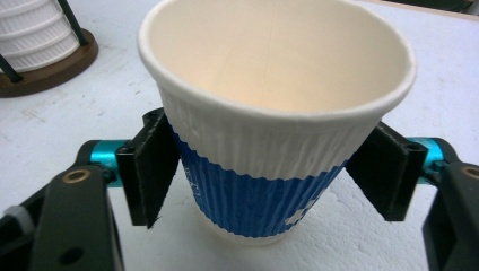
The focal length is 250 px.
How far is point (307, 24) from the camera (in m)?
0.089
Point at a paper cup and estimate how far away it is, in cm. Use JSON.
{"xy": [284, 73], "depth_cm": 10.2}
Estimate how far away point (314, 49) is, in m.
0.092
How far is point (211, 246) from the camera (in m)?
0.118
